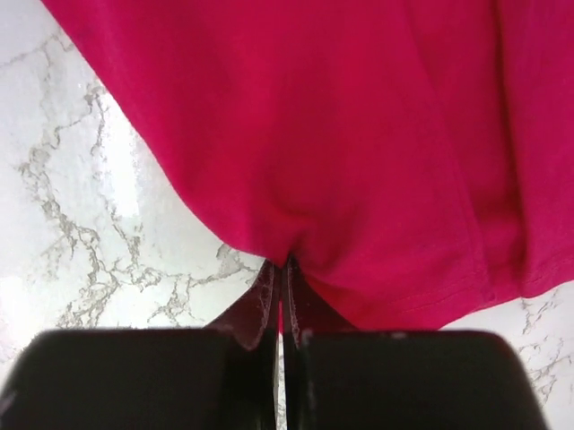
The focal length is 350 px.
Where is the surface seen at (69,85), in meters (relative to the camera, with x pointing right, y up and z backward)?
(-0.070, 0.042, -0.112)

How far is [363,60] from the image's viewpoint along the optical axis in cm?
11.3

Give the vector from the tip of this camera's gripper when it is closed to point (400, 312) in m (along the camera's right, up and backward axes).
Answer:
(0.055, -0.024, -0.014)

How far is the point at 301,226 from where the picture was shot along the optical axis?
136 millimetres

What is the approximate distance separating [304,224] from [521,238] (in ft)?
0.306

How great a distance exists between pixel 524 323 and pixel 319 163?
14.8cm

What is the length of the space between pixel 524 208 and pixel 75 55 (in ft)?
0.563

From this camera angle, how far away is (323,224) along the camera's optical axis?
5.42 inches

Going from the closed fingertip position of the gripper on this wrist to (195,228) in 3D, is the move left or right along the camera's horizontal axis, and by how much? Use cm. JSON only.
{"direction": "left", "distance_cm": 3.4}

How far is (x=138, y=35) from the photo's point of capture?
10.4cm

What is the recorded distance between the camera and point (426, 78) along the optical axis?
0.118 metres

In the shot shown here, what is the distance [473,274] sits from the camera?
0.154 m

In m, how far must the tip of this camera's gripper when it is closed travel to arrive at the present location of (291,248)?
0.013

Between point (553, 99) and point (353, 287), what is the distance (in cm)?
10.2

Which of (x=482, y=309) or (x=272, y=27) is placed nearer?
(x=272, y=27)

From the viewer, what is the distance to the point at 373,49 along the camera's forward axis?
11.2cm

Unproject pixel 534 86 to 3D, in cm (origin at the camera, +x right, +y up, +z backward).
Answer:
(8.7, 4.5, -12.1)

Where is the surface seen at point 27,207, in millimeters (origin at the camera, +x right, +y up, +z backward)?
(-97, 3, -131)

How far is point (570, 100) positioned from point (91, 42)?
0.163 meters

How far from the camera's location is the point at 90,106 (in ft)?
0.380

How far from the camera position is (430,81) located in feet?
0.390

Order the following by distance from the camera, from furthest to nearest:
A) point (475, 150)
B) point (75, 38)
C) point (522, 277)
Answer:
1. point (522, 277)
2. point (475, 150)
3. point (75, 38)

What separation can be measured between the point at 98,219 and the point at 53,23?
0.220 ft

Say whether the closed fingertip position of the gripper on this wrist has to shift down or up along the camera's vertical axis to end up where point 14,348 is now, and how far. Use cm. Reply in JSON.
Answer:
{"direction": "down", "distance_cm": 4.2}

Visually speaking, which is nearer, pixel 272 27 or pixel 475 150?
pixel 272 27

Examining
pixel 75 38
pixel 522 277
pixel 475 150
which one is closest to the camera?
pixel 75 38

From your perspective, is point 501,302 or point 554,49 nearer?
point 554,49
